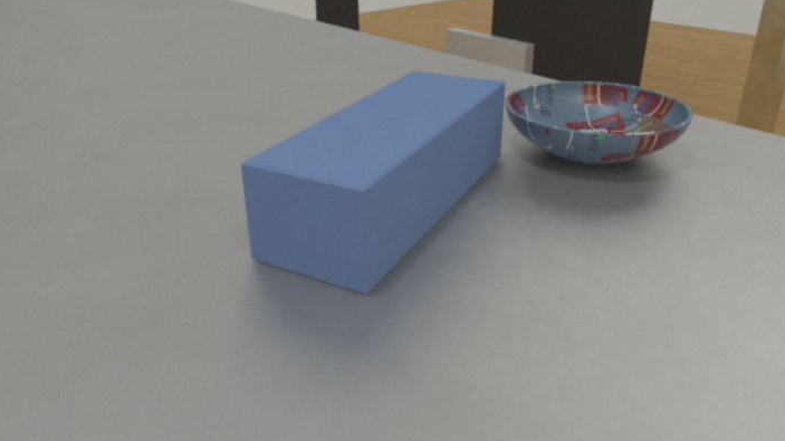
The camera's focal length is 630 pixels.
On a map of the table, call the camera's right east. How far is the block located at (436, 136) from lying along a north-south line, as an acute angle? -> About 28 degrees
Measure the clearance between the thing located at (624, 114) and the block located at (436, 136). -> About 0.5 cm
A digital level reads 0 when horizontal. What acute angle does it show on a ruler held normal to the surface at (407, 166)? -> About 1 degree
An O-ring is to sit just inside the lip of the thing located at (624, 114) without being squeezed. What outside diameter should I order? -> About 8.9 cm
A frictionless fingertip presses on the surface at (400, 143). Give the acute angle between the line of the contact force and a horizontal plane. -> About 90 degrees
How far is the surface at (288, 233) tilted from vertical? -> About 0 degrees
